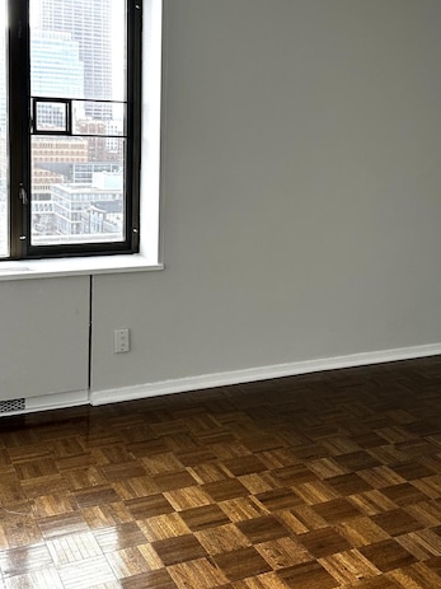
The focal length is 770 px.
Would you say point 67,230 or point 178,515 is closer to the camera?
point 178,515

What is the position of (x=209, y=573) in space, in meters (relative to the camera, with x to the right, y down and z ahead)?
(-0.03, 0.89, 2.62)

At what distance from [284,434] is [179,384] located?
734 millimetres

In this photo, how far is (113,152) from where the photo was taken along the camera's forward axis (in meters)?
4.02

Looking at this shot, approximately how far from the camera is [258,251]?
420cm

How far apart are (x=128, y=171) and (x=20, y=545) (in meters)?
1.97

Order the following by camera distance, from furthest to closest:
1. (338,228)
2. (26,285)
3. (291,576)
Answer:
(338,228)
(26,285)
(291,576)

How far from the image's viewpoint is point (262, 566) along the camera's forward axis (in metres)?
2.66

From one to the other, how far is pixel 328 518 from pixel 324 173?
200cm

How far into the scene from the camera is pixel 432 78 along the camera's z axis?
4436mm

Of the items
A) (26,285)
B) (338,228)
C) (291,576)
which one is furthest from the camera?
(338,228)

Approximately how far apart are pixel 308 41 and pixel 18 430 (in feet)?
8.03

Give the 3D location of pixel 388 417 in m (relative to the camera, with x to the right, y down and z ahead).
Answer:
(0.84, 0.61, 3.91)

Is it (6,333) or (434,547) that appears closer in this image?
(434,547)

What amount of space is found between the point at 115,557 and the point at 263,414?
137 centimetres

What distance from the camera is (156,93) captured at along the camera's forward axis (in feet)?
12.5

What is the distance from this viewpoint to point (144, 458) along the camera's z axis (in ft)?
11.3

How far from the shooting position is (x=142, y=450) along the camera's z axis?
3505 millimetres

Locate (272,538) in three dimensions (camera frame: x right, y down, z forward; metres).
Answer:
(0.19, 0.85, 2.83)

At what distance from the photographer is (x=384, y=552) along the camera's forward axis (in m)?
2.74

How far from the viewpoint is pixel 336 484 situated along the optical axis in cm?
323

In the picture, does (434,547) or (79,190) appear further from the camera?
(79,190)

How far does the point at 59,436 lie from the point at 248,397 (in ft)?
3.29
